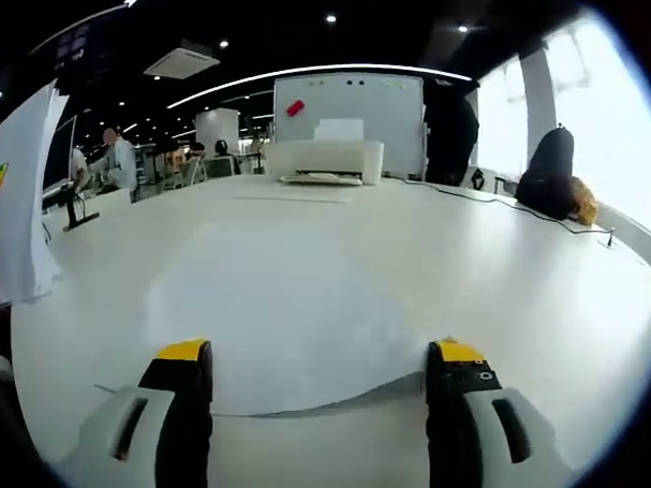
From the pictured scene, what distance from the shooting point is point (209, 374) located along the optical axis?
0.08m

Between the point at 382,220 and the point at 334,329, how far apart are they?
0.829ft

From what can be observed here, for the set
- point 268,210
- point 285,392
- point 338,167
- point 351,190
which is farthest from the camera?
point 338,167

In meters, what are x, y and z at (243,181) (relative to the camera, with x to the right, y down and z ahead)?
(-0.333, -0.255, 0.859)

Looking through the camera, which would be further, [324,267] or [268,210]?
[268,210]

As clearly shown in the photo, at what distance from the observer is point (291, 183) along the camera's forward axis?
73.2cm

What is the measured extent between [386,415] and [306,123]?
1.35 meters

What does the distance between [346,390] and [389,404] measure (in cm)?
2.2

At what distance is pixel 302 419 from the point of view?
0.251 feet

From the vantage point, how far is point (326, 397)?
3.46 inches

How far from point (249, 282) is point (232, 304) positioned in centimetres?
3.2

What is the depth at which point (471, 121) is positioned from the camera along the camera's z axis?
1.36m

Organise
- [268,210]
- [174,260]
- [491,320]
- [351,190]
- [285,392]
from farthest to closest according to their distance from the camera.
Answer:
[351,190] > [268,210] > [174,260] > [491,320] > [285,392]

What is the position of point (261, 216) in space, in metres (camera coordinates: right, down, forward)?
(-0.108, -0.047, 0.369)

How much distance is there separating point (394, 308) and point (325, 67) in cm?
444.7

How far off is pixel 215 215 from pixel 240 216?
0.194 ft

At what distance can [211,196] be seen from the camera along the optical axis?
22.50 inches

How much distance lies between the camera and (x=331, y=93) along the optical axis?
1077 millimetres

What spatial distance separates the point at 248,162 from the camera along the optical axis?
3509mm

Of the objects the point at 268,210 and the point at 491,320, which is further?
the point at 268,210

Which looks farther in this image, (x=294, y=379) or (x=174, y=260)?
(x=174, y=260)

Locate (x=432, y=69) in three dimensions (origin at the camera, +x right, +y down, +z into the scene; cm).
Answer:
(194.7, -310.8, 277.6)

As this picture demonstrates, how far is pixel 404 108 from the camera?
102.1 cm
